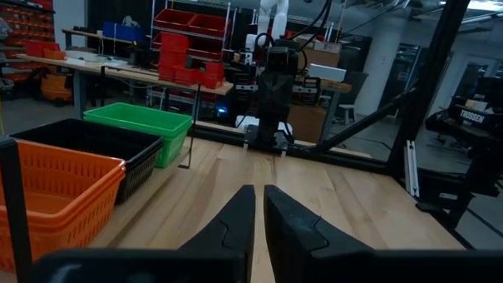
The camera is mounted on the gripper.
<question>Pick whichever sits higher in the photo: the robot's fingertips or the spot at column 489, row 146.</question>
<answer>the spot at column 489, row 146</answer>
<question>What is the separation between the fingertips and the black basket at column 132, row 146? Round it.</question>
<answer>35 cm</answer>
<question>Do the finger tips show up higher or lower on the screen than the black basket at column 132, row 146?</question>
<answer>lower</answer>
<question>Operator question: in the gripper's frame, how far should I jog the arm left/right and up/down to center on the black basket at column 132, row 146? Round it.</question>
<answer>left: 18 cm, down: 8 cm</answer>
